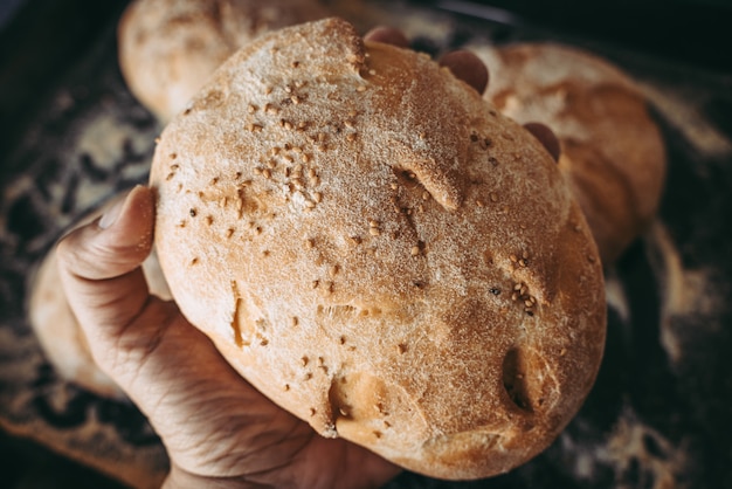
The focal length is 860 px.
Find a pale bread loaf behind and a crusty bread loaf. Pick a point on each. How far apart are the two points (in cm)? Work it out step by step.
Pale bread loaf behind: at (586, 132), depth ≈ 44.9 cm
Crusty bread loaf: at (382, 250), depth ≈ 30.2 cm
Offset across the image ≈ 12.5 cm
Depth offset = 44.9 - 30.2 = 14.7 cm
Distance = √(offset across the image² + depth offset²) = √(12.5² + 14.7²) = 19.3 cm
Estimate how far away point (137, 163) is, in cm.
52.2
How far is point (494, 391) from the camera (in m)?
0.310
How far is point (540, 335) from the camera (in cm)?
31.3
